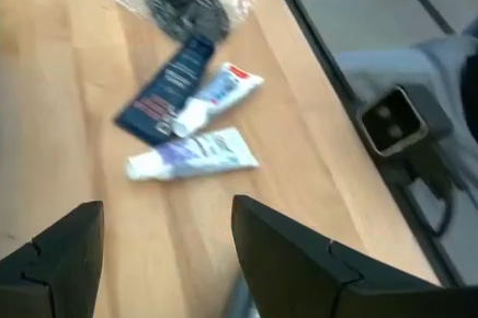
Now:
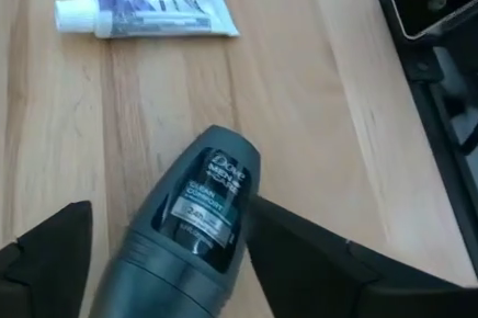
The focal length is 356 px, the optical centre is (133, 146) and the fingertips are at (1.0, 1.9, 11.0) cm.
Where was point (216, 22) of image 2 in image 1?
[242, 158]
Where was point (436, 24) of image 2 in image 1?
[397, 144]
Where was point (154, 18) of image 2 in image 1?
[199, 162]
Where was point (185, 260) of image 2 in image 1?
out of view
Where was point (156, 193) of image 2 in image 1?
[224, 301]
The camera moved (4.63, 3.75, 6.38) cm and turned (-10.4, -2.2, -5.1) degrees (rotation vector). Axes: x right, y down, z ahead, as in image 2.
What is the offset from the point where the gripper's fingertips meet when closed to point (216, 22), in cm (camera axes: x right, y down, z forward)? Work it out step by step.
Match in image 1: (242, 158)
Lens distortion: small
Corrected for the turn = (242, 158) rotated by (10.4, 2.2, 5.1) degrees = (259, 103)
Shift in y = 103 - 22 = 81 px
Pixels from centre = 103 - 146 = -43 px
Depth = (focal length · move down - pixels from centre · move ahead) / shift = (356 · 3.75 - (-43) · 6.38) / 81 = (1335 - (-274.34)) / 81 = 1609.34 / 81 = 19.9 cm
Right of the camera = (x - centre x) · depth / focal length = (216 - 133) · 19.9 / 356 = 4.6 cm
Down from the camera = (y - centre y) · depth / focal length = (22 - 146) · 19.9 / 356 = -6.9 cm
From the fingertips = (right, down, depth) - fingertips = (4.6, -6.9, 19.9) - (1.0, 1.9, 11.0) = (3.6, -8.8, 8.9) cm
Is that point where the fingertips would close? no
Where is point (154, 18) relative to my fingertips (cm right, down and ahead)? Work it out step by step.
Match in image 1: (199, 162)
Lens distortion: small
Corrected for the turn = (199, 162) rotated by (10.4, 2.2, 5.1) degrees = (215, 104)
Shift in y = 104 - 18 = 86 px
Pixels from centre = 104 - 146 = -42 px
Depth = (focal length · move down - pixels from centre · move ahead) / shift = (356 · 3.75 - (-42) · 6.38) / 86 = (1335 - (-267.96)) / 86 = 1602.96 / 86 = 18.6 cm
Right of the camera = (x - centre x) · depth / focal length = (154 - 133) · 18.6 / 356 = 1.1 cm
Down from the camera = (y - centre y) · depth / focal length = (18 - 146) · 18.6 / 356 = -6.7 cm
From the fingertips = (right, down, depth) - fingertips = (1.1, -6.7, 18.6) - (1.0, 1.9, 11.0) = (0.1, -8.6, 7.6) cm
Is that point where the fingertips would close? no
